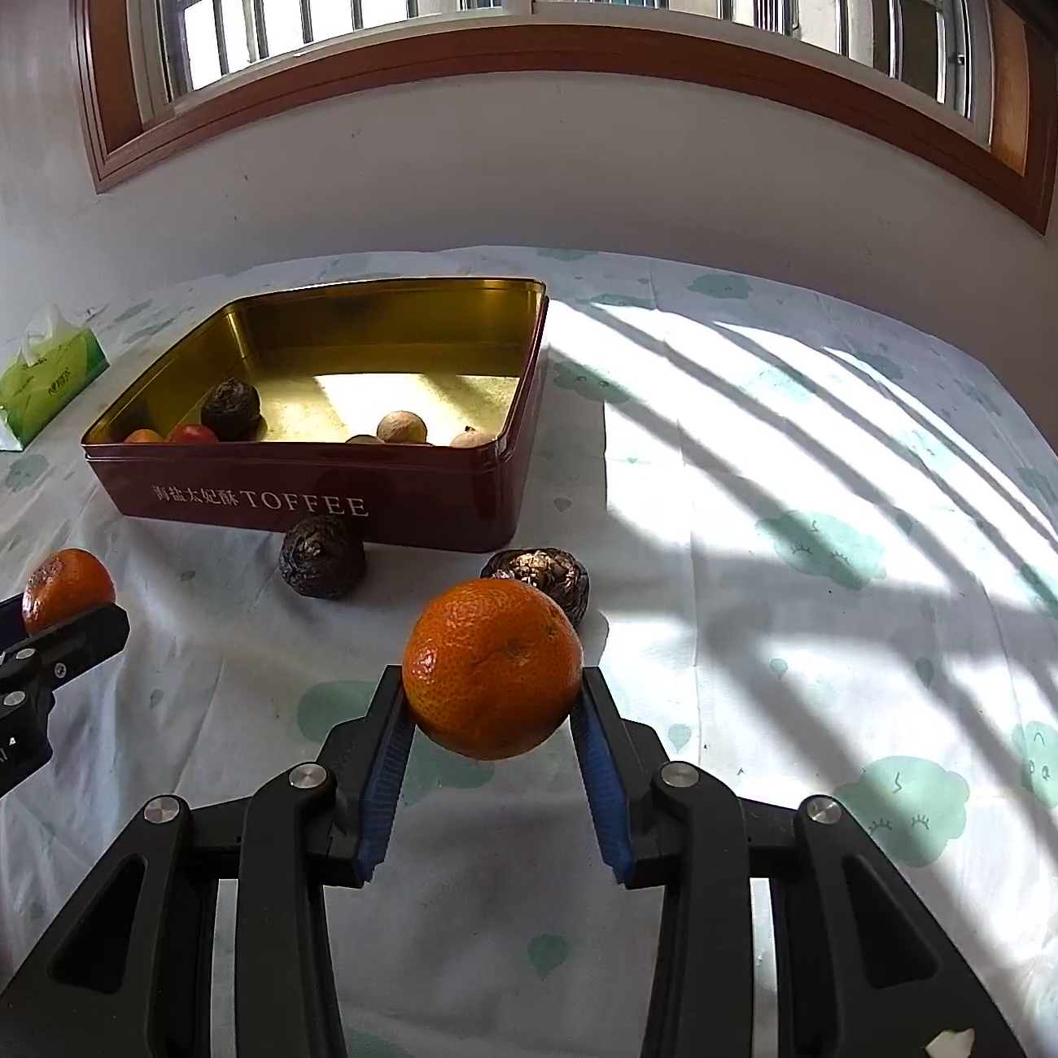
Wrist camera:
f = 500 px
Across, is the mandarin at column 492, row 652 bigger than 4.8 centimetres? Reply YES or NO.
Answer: NO
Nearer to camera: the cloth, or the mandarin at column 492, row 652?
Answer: the mandarin
